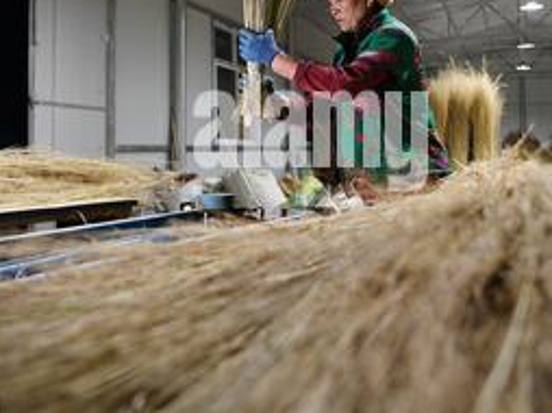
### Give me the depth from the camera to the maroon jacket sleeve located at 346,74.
251cm

